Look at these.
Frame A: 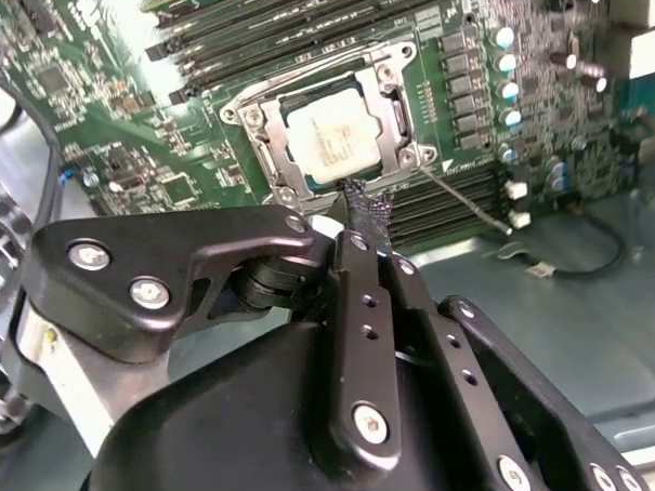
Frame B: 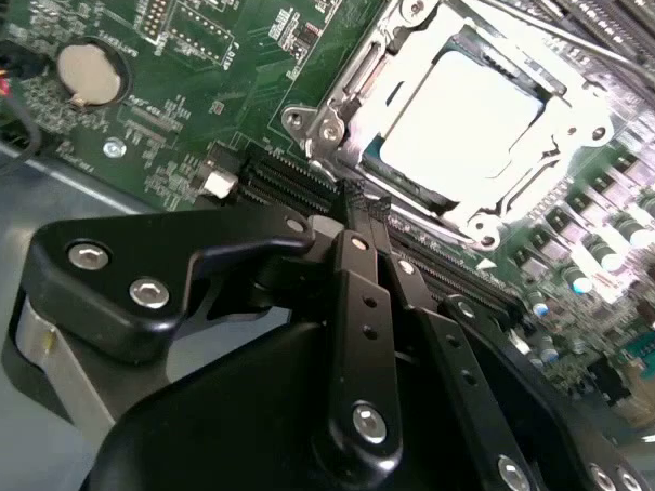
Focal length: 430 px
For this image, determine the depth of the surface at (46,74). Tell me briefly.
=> Somewhere near 5.8 in.
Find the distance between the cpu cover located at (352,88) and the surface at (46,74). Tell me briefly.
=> Straight line: 4.2 in.
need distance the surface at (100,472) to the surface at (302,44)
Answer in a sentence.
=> I'd say 5.1 in.
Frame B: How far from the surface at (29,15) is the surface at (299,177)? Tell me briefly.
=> About 4.0 in, straight-line.
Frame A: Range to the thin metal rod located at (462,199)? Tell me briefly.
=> Around 9.8 in.
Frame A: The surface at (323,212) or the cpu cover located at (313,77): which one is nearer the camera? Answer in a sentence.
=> That would be the cpu cover located at (313,77).
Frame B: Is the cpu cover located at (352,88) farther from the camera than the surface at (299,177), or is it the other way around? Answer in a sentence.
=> The surface at (299,177) is the farther one.
